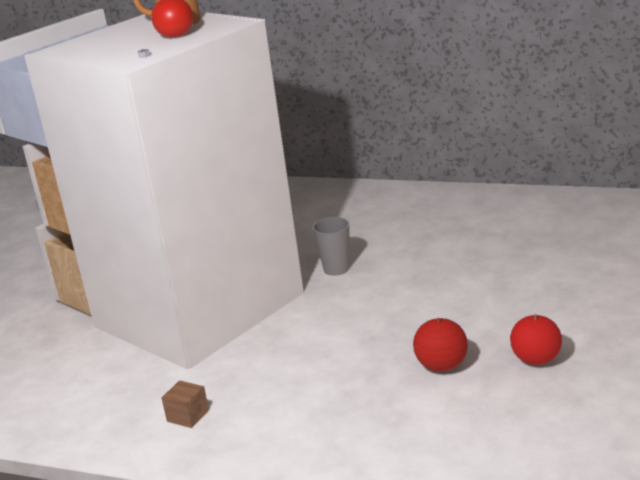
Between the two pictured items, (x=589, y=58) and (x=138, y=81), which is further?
(x=589, y=58)

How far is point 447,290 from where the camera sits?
5.728 ft

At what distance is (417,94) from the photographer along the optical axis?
2081 mm

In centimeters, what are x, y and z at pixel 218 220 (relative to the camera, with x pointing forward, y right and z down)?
(159.3, -16.2, -3.1)

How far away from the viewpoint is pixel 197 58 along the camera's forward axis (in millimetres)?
1484

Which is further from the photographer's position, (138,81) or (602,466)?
(138,81)

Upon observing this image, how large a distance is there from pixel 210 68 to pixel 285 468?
60.2 cm

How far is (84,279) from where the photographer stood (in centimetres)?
172.5

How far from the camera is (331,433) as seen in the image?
1.428m

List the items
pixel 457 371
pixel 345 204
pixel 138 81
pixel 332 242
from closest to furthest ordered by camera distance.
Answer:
1. pixel 138 81
2. pixel 457 371
3. pixel 332 242
4. pixel 345 204

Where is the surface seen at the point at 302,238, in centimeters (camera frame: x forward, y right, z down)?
(199.2, -3.5, -0.3)

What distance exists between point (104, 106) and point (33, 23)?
0.979 metres

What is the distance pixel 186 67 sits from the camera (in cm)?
147.2

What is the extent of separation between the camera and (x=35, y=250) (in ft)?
6.847

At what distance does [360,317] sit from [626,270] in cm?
47.3

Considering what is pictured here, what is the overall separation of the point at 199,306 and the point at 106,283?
0.608 ft

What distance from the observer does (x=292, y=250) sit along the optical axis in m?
1.747
